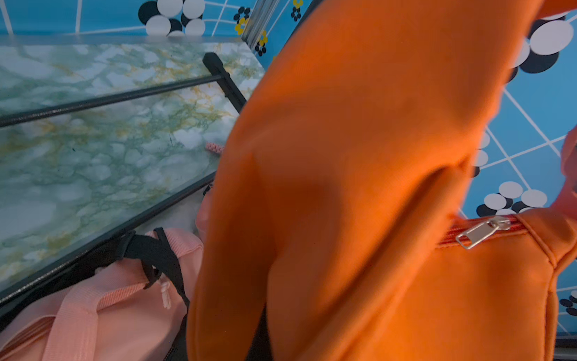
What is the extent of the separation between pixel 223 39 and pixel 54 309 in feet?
2.01

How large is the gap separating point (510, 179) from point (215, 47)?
0.72 metres

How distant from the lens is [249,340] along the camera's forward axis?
0.09 metres

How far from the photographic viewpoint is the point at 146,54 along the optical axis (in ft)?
1.49

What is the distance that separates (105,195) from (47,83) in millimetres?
191

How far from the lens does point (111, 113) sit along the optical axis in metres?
0.37

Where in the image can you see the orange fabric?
(373,144)

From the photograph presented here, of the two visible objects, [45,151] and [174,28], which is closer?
[45,151]

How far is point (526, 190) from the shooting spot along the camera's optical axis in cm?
47.4

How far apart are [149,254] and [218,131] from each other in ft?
0.92

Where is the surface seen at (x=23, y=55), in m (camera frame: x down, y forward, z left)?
(-0.175, 0.329, 0.400)

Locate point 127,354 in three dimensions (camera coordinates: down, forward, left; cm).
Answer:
(16.3, 24.8, 16.3)

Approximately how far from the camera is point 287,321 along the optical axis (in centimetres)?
7.1

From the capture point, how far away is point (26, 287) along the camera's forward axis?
0.815ft

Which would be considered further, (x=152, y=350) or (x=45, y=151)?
(x=45, y=151)

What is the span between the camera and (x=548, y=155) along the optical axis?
431mm

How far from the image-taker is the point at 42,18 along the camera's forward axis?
14.12 inches

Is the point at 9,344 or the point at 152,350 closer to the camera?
the point at 9,344
